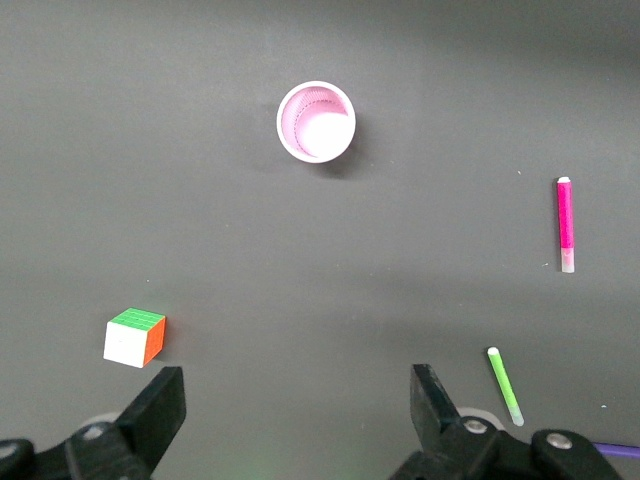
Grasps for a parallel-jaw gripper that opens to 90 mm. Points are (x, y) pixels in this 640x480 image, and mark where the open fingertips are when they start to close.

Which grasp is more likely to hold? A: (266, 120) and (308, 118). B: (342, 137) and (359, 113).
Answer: A

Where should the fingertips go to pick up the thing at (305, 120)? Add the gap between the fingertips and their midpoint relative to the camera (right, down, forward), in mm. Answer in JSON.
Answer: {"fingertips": [[284, 94], [358, 105]], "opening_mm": 90, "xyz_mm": [-2, -171, 458]}

